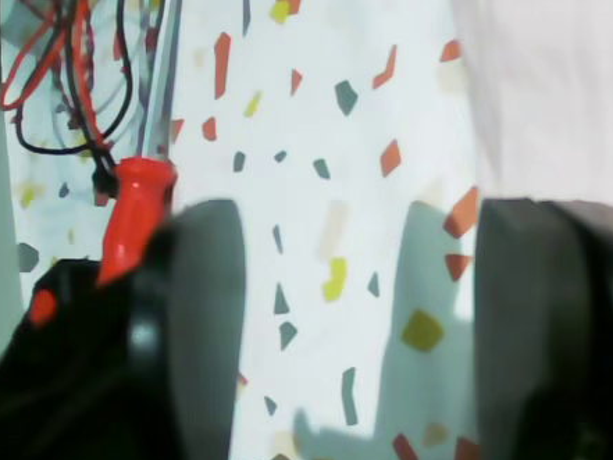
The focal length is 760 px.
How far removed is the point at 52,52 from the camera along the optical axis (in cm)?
34.8

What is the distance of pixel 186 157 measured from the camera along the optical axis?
10.56 inches

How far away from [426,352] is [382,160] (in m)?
0.050

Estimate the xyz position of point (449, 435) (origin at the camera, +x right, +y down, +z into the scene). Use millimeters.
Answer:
(33, 47, 168)

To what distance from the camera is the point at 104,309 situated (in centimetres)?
8.8

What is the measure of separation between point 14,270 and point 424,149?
10.23 inches

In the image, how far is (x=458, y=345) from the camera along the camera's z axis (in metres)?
0.168

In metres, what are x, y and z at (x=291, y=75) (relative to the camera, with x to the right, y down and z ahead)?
(-0.004, -0.044, 0.228)

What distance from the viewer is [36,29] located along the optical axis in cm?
37.3

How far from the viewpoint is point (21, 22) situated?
39.0 cm

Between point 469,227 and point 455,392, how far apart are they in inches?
1.49

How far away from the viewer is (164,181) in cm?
26.3

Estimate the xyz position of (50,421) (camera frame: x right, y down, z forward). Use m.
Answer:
(-0.024, 0.018, 0.073)

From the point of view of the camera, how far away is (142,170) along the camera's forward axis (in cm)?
26.1

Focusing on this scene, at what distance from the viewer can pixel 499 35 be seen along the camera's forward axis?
0.556ft
